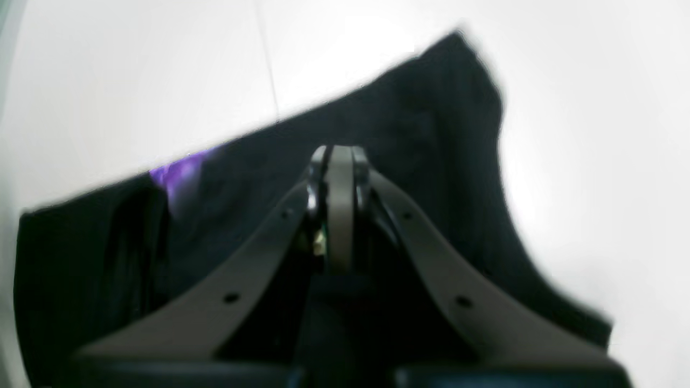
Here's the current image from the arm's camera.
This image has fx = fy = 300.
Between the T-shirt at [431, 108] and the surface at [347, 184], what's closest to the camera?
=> The surface at [347, 184] is closer to the camera.
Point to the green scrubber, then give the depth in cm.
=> There isn't a green scrubber in this view.
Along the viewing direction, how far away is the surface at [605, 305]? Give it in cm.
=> The depth is 15.1 centimetres.
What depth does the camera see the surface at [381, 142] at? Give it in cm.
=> 19.7 centimetres.
